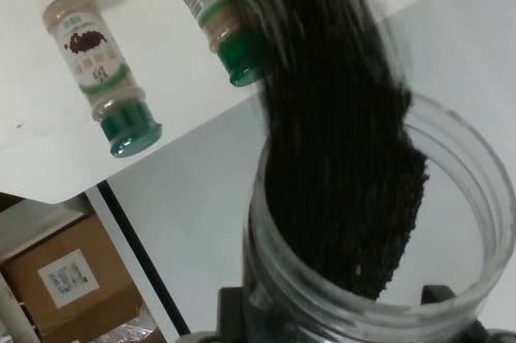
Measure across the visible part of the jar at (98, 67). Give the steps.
Physical span ≈ 3.4 cm
Opposite edges: (76, 80), (122, 55)
Apparent span = √((122 - 76)² + (80 - 55)²) = 52 px
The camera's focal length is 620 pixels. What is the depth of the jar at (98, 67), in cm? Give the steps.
Distance = focal length × physical span / apparent span = 620 × 3.4 / 52 = 40.5 cm
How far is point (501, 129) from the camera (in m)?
1.009
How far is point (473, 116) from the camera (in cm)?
102.1
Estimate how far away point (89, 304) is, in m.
1.377
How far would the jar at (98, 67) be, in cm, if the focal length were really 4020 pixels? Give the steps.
Distance = focal length × physical span / apparent span = 4020 × 3.4 / 52 = 262.8 cm
